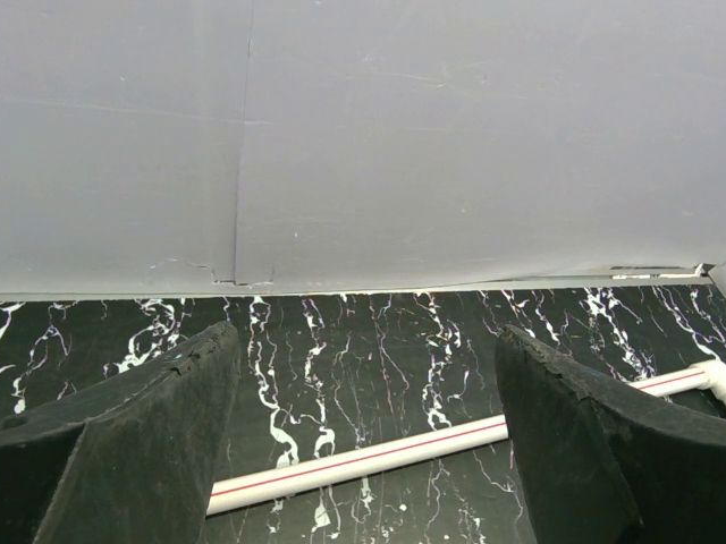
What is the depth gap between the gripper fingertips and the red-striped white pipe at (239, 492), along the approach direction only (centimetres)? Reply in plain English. Roughly 4.6 centimetres.
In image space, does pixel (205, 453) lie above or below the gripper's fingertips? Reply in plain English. In the image, pixel (205, 453) is below the gripper's fingertips.
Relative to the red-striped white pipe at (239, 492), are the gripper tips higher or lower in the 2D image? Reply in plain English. In the 2D image, the gripper tips appear higher than the red-striped white pipe at (239, 492).
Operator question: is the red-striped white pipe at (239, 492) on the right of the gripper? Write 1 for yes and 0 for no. 0
